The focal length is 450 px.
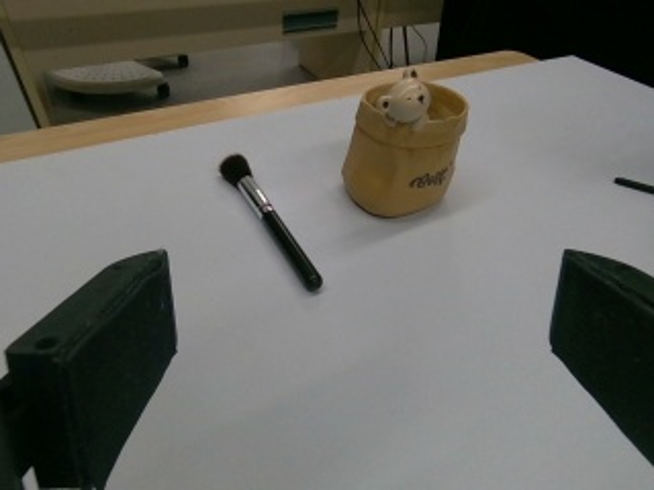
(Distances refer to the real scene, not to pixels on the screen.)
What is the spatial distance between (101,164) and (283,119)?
17.6cm

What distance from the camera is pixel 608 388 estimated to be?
0.270 feet

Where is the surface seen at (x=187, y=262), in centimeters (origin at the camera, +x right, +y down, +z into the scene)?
(-9.2, 1.1, 28.9)

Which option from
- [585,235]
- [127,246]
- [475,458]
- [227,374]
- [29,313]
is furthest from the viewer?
[585,235]

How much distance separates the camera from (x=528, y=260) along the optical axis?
1.020 feet

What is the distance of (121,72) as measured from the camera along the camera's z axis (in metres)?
1.73

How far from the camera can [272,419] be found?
0.21 meters

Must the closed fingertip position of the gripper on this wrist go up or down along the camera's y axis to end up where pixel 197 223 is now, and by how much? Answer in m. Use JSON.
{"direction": "up", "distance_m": 0.023}

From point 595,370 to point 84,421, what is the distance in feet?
0.29

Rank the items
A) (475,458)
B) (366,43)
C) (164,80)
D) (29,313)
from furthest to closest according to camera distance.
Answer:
1. (164,80)
2. (366,43)
3. (29,313)
4. (475,458)

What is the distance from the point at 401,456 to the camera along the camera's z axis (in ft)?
0.67

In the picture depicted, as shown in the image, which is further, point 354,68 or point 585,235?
point 354,68

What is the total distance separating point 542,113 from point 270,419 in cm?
45.2

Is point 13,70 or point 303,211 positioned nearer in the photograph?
point 303,211

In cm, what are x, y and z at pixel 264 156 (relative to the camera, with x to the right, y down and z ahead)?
(-5.6, -7.9, 39.4)

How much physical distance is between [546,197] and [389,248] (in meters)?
0.16

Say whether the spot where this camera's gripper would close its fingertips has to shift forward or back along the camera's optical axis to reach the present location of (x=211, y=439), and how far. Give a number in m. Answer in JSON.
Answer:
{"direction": "forward", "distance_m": 0.090}

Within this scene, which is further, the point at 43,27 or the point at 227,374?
the point at 43,27

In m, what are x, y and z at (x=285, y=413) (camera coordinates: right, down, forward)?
(-0.020, 0.082, 0.216)

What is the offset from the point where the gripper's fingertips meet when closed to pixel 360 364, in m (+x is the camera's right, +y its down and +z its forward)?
(0.011, 0.057, 0.126)

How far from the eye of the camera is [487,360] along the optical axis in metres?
0.25

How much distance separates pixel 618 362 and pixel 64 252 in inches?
12.18

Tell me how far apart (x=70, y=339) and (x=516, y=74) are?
2.091ft

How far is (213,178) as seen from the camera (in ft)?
1.19

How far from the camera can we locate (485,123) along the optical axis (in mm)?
468

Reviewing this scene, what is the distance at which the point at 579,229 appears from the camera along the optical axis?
339 mm

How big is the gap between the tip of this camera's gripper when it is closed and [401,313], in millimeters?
162
